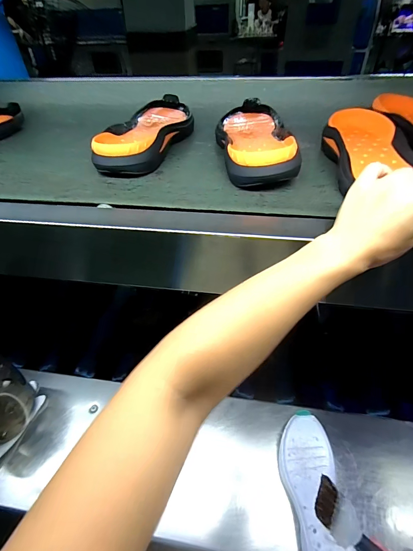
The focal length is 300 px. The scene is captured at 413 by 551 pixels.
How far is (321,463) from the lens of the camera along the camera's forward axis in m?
0.52

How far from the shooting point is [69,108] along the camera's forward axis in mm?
664

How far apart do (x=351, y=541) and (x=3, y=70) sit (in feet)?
4.98

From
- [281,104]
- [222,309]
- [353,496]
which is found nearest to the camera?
[222,309]

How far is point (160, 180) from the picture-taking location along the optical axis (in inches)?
17.04

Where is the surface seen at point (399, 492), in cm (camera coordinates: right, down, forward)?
(31.8, 35.7, 49.8)

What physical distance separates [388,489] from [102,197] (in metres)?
0.64

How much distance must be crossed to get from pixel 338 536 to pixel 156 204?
40.0cm

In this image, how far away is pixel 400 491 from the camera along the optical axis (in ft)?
1.64

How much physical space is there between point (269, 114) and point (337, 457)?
0.63 m

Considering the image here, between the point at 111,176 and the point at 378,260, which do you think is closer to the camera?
the point at 378,260

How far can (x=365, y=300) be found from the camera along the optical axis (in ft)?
2.34

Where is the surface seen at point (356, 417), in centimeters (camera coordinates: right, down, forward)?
(28.8, 27.3, 58.1)

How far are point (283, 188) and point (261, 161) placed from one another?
0.192ft

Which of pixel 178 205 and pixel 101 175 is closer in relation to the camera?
pixel 178 205

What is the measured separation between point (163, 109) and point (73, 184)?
0.959 feet

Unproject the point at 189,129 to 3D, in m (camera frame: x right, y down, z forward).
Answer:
(-0.031, -0.274, 0.569)

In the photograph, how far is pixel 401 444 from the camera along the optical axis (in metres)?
0.55

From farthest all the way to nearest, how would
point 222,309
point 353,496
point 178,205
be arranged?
point 353,496
point 178,205
point 222,309

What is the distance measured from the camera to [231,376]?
22.8 cm

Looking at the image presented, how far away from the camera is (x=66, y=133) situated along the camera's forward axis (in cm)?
57.7

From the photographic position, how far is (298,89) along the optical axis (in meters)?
0.75

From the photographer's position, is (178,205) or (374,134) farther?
(374,134)
